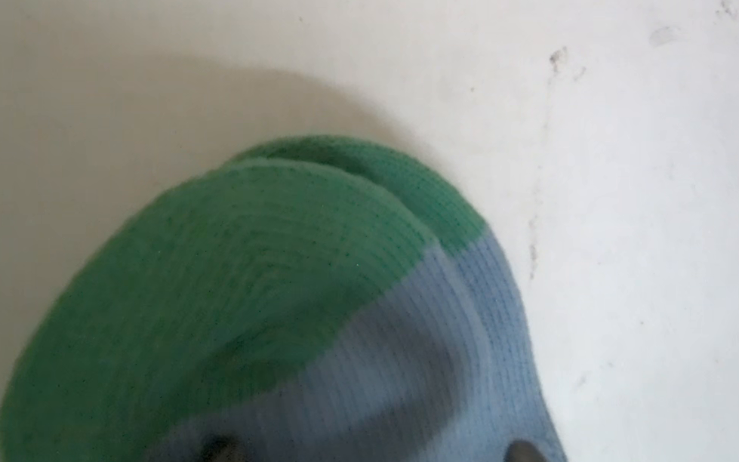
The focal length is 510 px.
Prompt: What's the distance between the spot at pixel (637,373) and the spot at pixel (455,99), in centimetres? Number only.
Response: 9.1

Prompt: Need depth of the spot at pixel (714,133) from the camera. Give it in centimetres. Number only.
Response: 15.8

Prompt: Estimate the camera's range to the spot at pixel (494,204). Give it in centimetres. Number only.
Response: 12.6

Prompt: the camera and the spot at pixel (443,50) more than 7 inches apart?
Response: no

